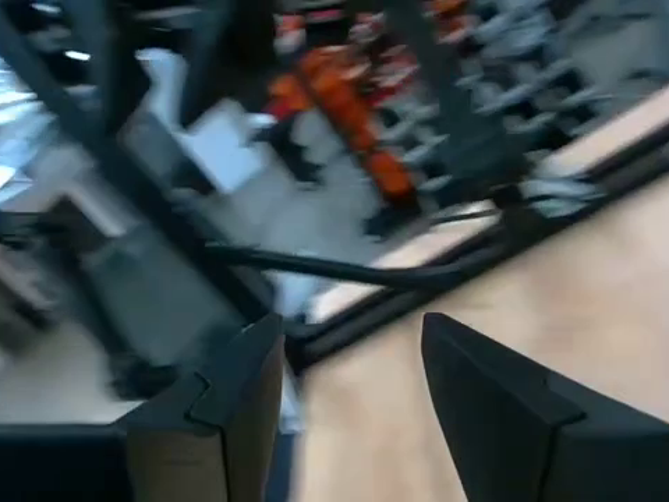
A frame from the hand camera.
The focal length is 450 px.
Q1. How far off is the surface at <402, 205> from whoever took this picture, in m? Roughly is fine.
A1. 2.66 m

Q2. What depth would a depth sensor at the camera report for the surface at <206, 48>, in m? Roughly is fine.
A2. 0.19 m

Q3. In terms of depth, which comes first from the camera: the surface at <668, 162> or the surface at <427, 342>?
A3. the surface at <427, 342>

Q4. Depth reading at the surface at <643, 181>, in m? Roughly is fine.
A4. 0.53 m

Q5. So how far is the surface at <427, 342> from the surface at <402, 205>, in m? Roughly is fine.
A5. 2.60 m

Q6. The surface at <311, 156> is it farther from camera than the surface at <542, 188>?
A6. yes

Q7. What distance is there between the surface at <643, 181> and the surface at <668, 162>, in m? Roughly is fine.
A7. 0.03 m

